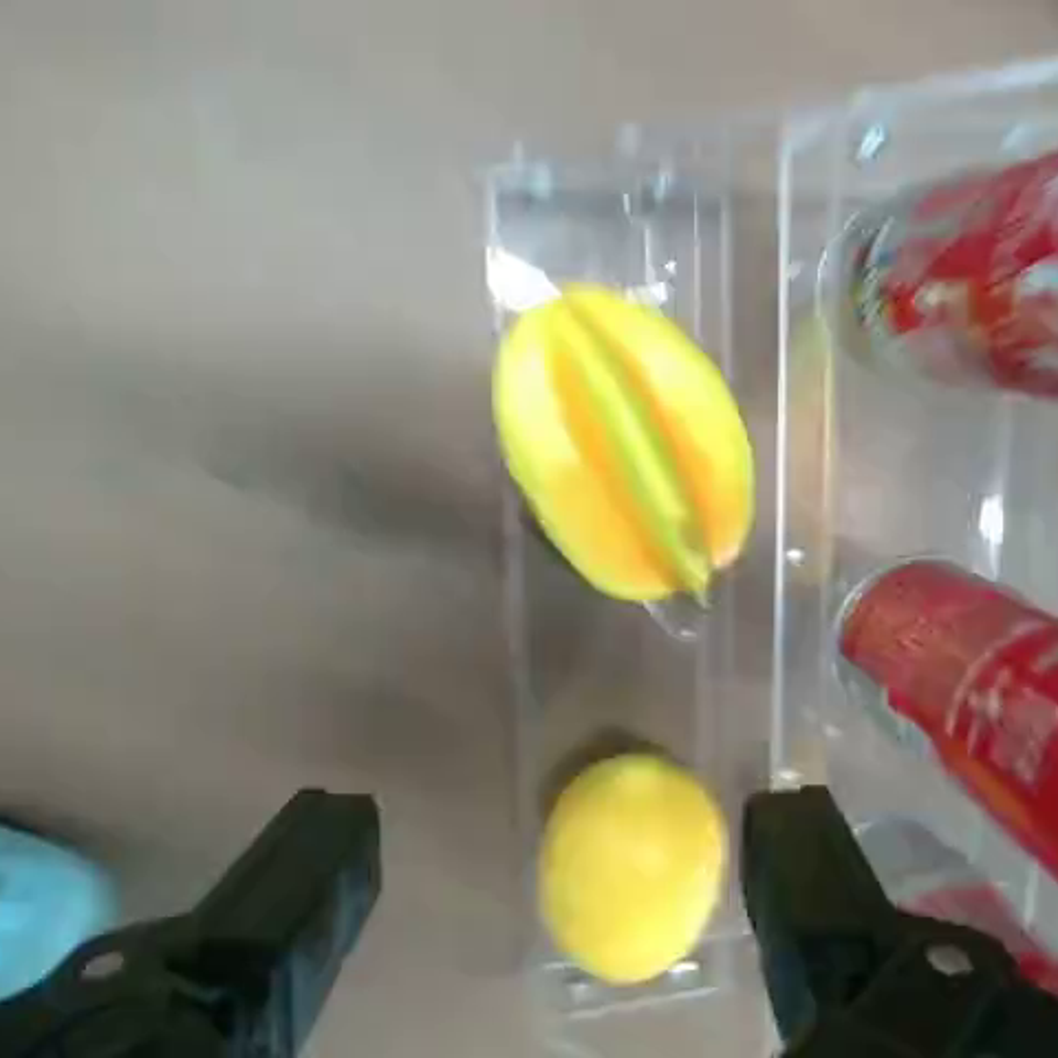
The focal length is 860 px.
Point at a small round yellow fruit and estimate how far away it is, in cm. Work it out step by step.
Position in the image: (633, 869)
Opposite edges: (578, 969), (679, 766)
Size in the image = √((679 - 578)² + (969 - 766)²) = 227 px
Real size ≈ 8.1 cm
Distance from the camera = focal length · real size / size in the image = 860 · 8.1 / 227 = 30.7 cm
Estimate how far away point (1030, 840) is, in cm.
18.0
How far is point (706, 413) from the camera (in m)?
0.256
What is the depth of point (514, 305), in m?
0.289
